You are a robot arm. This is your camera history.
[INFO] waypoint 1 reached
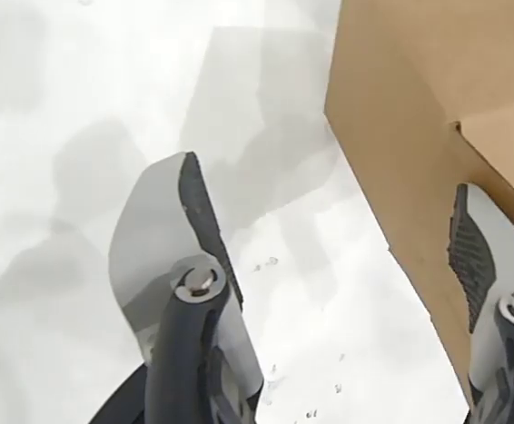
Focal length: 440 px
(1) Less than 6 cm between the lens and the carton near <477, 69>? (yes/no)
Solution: no
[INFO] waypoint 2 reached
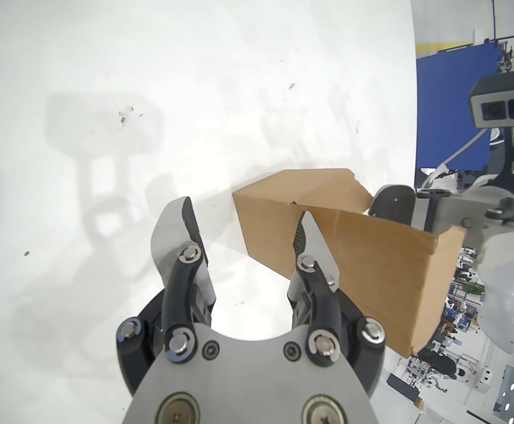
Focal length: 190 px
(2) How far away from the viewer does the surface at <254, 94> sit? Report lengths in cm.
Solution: Close to 18.7 cm.
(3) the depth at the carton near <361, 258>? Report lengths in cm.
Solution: 10.7 cm, roughly.
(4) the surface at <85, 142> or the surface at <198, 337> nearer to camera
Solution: The surface at <198, 337> is closer.
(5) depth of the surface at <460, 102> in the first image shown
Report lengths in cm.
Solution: 11.9 cm, roughly.
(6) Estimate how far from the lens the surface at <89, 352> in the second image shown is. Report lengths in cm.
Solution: Looks like 14.5 cm.
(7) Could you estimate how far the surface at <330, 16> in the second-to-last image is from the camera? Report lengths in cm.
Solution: About 22.2 cm from the camera.
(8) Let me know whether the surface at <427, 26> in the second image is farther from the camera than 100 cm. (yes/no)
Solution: yes
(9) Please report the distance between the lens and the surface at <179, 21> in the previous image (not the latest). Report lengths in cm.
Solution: That's 18.1 cm.
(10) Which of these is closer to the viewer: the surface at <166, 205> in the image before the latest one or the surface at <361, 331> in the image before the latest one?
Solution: The surface at <166, 205> in the image before the latest one, it seems.
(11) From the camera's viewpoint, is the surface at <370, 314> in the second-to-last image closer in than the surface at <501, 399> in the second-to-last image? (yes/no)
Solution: no
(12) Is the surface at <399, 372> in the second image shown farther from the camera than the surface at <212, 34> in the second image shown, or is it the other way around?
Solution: The surface at <399, 372> in the second image shown sits farther back.
